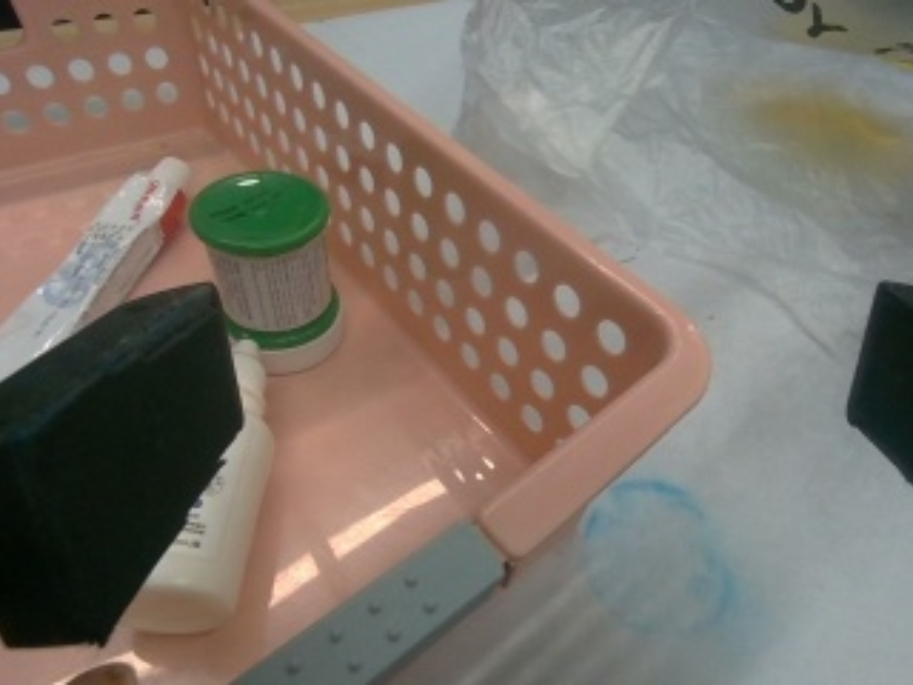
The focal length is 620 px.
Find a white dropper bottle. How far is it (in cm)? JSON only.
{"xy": [184, 603], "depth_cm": 13.8}
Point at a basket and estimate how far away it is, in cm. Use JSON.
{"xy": [514, 369], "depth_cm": 18.1}
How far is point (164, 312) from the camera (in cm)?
7.2
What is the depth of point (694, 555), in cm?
18.6
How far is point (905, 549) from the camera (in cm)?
19.6
